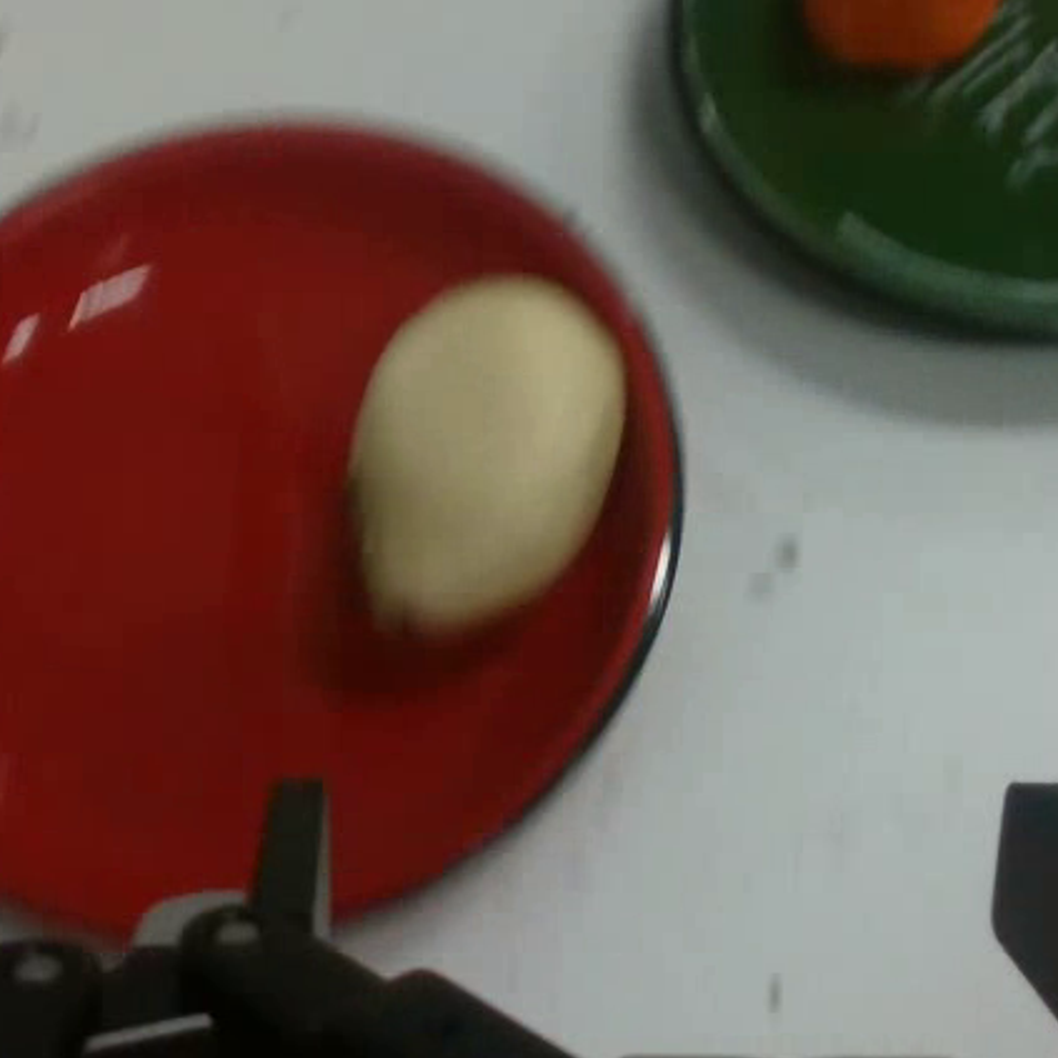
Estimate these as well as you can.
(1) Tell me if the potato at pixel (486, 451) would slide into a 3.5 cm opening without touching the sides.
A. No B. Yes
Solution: A.
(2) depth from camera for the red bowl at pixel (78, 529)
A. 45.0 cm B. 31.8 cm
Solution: A.
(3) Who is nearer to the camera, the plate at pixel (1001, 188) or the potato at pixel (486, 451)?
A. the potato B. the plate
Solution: A.
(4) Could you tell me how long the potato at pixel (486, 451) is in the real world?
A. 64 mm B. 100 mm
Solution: B.
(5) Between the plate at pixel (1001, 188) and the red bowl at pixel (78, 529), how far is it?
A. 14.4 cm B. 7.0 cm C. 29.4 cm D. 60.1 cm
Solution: C.
